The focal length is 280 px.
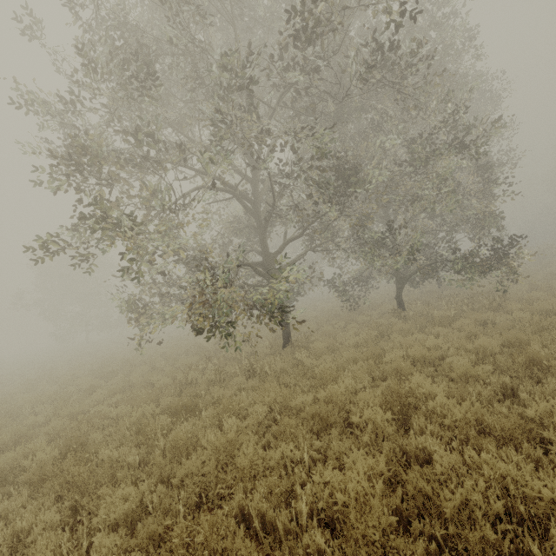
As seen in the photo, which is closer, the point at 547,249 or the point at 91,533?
the point at 91,533

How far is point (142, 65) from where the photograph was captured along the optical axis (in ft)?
22.0

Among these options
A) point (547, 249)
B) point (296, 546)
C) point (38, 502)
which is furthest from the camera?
point (547, 249)

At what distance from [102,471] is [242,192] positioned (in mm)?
9212

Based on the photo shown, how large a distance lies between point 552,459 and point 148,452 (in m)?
6.41

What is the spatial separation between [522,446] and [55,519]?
6.24 m

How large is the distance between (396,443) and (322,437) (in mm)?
1286

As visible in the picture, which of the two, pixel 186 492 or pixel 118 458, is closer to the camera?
pixel 186 492

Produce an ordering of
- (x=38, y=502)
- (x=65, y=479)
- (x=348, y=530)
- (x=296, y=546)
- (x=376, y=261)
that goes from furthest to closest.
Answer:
(x=376, y=261)
(x=65, y=479)
(x=38, y=502)
(x=296, y=546)
(x=348, y=530)

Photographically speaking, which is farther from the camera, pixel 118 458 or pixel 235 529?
pixel 118 458

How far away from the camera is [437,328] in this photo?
9.30m

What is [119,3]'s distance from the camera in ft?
25.3

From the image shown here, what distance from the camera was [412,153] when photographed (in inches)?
385

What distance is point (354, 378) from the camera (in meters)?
6.76

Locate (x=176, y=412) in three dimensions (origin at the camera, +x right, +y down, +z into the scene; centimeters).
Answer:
(-242, 321, 665)

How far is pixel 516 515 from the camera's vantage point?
2893 mm

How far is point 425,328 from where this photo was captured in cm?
1062

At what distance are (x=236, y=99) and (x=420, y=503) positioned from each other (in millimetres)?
12076

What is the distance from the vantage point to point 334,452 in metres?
4.11

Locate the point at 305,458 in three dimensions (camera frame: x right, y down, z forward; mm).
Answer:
(396, 2609, 4023)

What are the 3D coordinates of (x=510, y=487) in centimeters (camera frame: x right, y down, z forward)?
(233, 210, 278)

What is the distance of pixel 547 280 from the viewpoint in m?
15.1
